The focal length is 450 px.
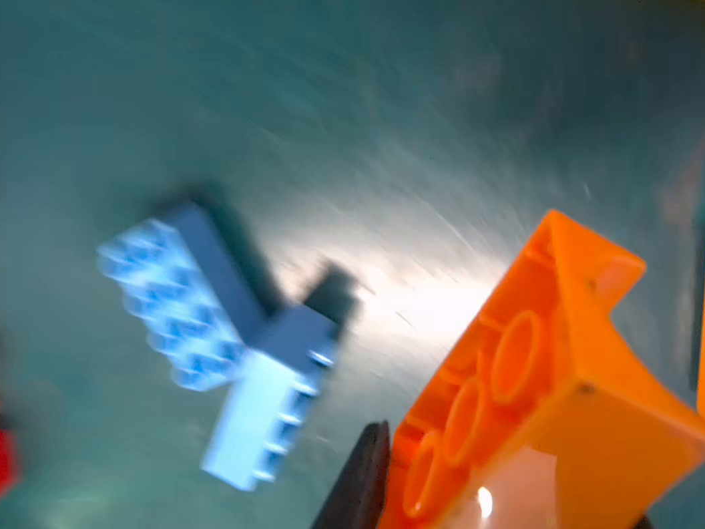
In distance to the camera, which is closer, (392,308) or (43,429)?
(392,308)

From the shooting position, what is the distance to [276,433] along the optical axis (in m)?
0.20

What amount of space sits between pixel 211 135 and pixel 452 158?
9.5cm

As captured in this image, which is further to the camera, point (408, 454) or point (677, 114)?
point (677, 114)

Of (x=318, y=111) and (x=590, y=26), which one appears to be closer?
(x=590, y=26)

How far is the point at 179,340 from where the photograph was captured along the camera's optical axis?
0.20 m

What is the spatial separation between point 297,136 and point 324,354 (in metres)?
0.08

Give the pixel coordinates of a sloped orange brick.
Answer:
(577, 361)

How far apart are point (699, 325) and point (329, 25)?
0.17 metres

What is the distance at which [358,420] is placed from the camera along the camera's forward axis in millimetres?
221

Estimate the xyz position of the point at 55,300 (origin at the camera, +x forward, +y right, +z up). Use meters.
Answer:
(0.254, -0.133, -0.012)

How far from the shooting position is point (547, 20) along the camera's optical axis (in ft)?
0.41

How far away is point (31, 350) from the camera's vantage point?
0.900ft

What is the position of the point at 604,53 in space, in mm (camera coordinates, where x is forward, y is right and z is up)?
(124, 81, 63)

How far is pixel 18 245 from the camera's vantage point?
0.25m

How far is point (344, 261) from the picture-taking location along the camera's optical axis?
190 mm

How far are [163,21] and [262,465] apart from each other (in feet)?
0.54

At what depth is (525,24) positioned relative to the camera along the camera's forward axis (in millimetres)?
129
